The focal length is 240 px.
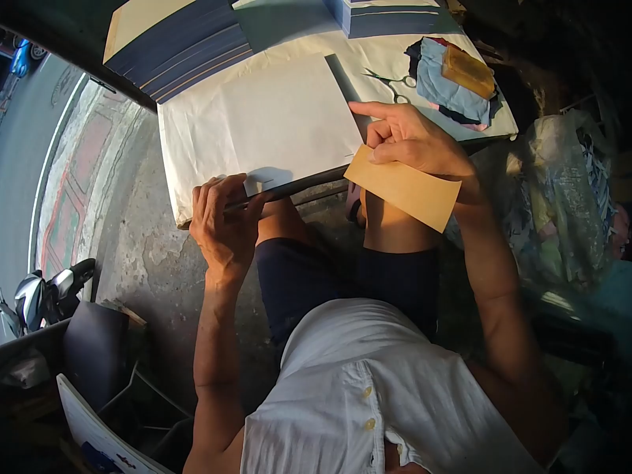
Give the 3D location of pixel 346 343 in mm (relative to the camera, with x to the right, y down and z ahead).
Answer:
(49, 163, 343)

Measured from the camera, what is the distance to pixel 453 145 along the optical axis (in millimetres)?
213

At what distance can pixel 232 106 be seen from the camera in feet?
0.927

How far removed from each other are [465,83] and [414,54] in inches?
3.63

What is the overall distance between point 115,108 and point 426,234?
268.6 centimetres

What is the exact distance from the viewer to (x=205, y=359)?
31.1 cm

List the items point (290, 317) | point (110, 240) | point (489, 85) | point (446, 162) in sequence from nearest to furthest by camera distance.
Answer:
point (446, 162), point (489, 85), point (290, 317), point (110, 240)

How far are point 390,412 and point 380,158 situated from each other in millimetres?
258

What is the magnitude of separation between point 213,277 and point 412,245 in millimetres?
317

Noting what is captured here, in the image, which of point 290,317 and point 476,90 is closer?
point 476,90

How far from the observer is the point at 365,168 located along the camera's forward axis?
0.901 ft

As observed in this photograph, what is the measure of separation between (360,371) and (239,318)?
98.3 centimetres

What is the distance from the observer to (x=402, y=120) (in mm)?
230

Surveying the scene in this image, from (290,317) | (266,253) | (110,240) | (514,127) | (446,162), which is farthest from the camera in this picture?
(110,240)

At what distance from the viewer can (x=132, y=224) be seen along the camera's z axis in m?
1.069

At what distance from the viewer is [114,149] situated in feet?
4.766

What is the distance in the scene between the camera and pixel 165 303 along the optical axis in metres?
1.092

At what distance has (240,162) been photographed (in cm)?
28.7

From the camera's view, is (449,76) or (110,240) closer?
(449,76)

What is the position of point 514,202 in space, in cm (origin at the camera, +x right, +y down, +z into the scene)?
(68.1, -11.6, 61.0)

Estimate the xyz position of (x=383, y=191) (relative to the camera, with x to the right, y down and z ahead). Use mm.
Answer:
(77, -51, 261)

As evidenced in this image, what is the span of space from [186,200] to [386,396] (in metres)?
0.350
